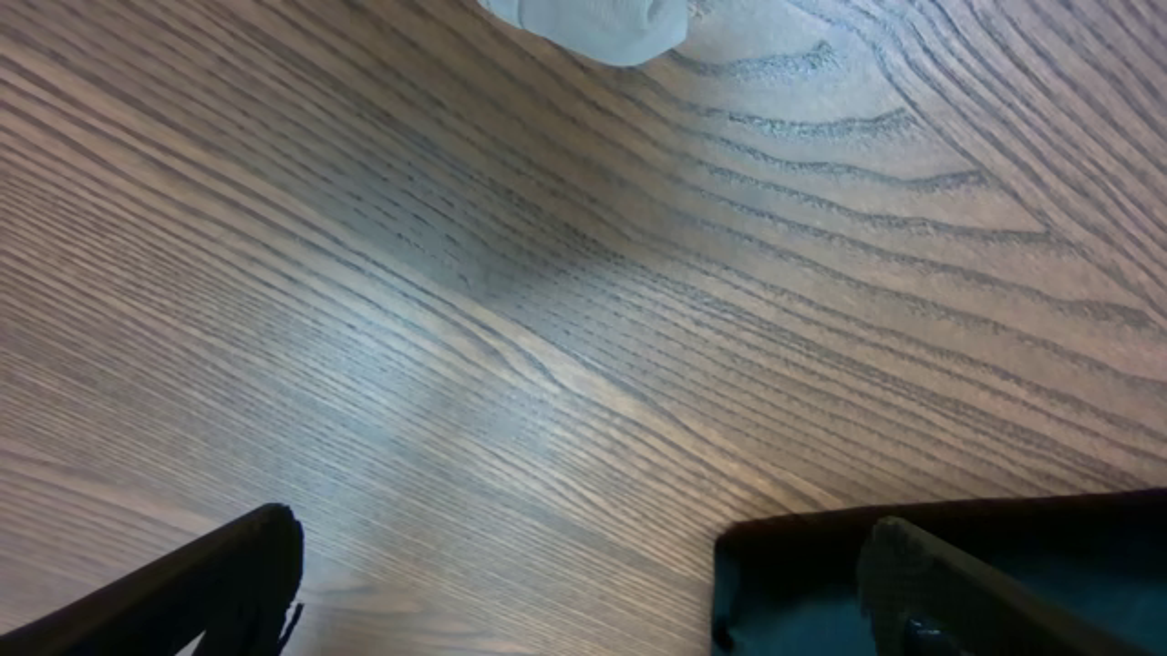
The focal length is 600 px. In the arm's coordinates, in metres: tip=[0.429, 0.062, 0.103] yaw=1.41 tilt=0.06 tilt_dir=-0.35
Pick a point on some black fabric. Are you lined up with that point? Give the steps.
Black fabric: pixel (1080, 545)
Where the gripper would land: (588, 267)
Gap right in the image ≈ 0.199 m
Gap up in the image ≈ -0.115 m
Image right, in the arm's axes = (cos(yaw), sin(yaw)) = (cos(1.41), sin(1.41)) = (0.160, 0.987)
Image up, in the arm's axes = (-sin(yaw), cos(yaw)) = (-0.987, 0.160)
Move = gap right · image right + gap up · image up = 0.199 · (0.160, 0.987) + (-0.115) · (-0.987, 0.160) = (0.145, 0.178) m
Goal = tip + move = (0.429, 0.062) + (0.145, 0.178) = (0.574, 0.240) m
Length of the move = √(0.145² + 0.178²) = 0.230 m
Lined up (within 0.02 m)? 0.230 ≥ 0.02, so no
